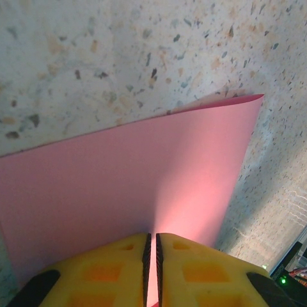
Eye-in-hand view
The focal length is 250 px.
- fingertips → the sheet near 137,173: 35 mm
